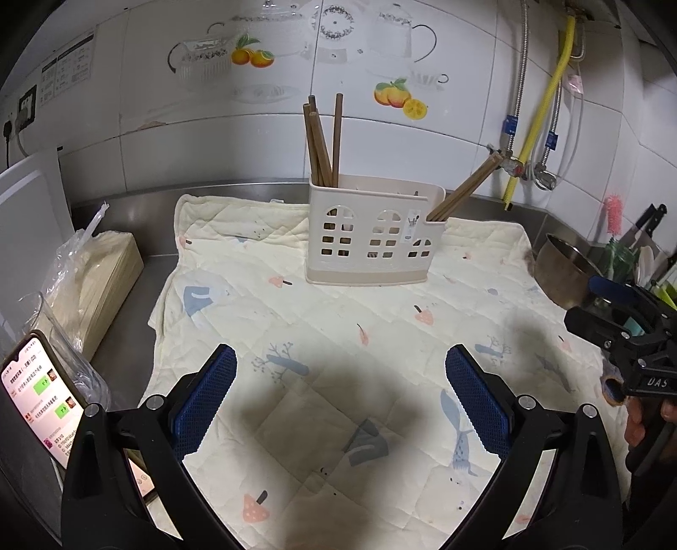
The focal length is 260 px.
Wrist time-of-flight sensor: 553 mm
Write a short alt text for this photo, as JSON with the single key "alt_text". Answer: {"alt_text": "A gripper over a patterned quilted mat on a kitchen counter, with a pale plastic basket holding brown sticks against a tiled wall"}
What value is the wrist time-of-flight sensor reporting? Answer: The wrist time-of-flight sensor reports 553 mm.
Tell me the distance from the viewpoint to the point at (435, 335). [cm] Answer: 29.4 cm.
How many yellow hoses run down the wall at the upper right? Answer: There is one yellow hose.
Depth of the holder at (372, 236) from the viewer, in cm? Answer: 31.4 cm.
What is the distance between the camera and the point at (508, 238), in cm? Answer: 49.0 cm.
I want to know how far the point at (252, 271) is from the holder at (372, 236). [cm] Answer: 16.8 cm.
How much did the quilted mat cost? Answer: Can't tell from the photo
